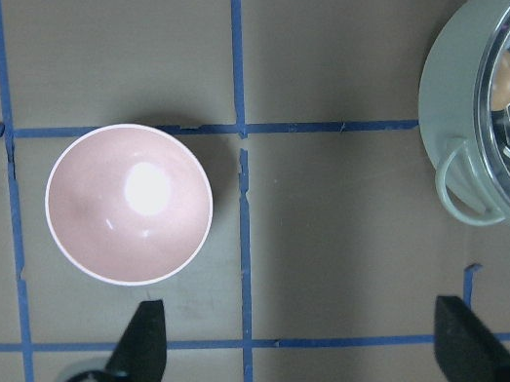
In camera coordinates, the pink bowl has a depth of 47.0cm.
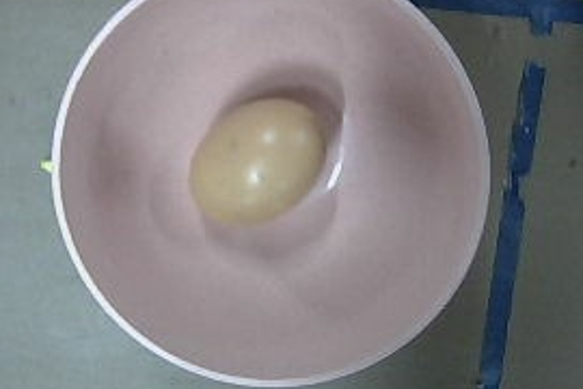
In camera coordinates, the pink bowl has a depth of 39.4cm.
